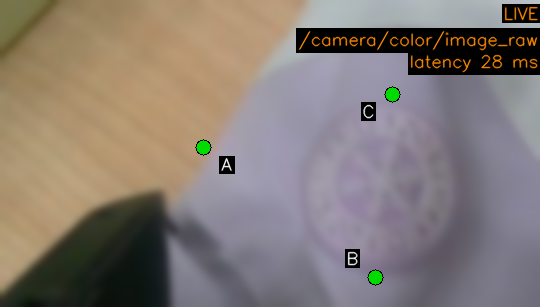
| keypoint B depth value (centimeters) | 9 |
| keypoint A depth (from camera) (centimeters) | 21 |
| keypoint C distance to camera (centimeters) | 10 |
